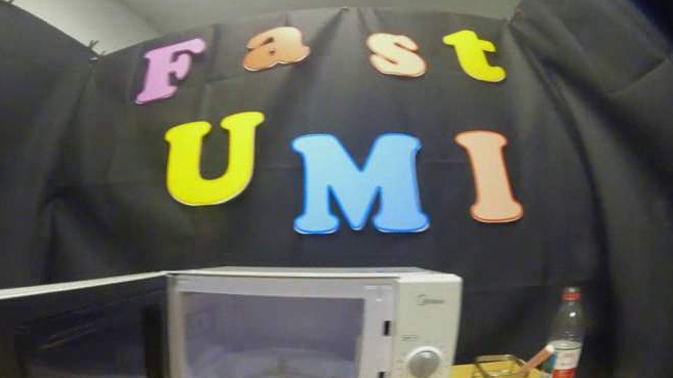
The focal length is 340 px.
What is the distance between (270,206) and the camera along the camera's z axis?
842mm

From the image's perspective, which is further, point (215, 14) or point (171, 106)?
point (215, 14)

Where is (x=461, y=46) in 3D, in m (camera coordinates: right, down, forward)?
(0.473, -0.603, 1.052)

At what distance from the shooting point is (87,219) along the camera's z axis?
0.850m

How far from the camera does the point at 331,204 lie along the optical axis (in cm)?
83.8

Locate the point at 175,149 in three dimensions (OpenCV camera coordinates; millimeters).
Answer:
(-467, -156, 924)

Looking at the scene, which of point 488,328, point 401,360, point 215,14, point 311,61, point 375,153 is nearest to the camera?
point 401,360

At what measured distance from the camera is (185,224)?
835mm

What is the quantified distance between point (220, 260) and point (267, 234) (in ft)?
0.479

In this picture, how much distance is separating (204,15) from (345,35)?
180.9 centimetres

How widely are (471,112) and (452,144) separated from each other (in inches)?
6.31

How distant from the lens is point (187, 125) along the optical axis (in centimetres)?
95.6

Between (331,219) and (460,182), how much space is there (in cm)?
35.8

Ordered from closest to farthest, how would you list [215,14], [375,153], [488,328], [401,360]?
[401,360], [488,328], [375,153], [215,14]

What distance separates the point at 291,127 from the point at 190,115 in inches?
13.32

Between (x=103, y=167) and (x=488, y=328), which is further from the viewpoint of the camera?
(x=103, y=167)

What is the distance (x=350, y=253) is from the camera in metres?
0.792

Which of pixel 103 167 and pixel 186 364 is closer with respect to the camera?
pixel 186 364

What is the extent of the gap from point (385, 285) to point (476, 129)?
2.441 feet

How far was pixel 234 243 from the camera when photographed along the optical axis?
81.0cm

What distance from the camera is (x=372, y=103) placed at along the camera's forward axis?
94.9cm

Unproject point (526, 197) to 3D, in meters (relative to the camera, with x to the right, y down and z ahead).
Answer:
(0.531, -0.007, 0.829)

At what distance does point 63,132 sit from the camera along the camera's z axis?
93.7 centimetres
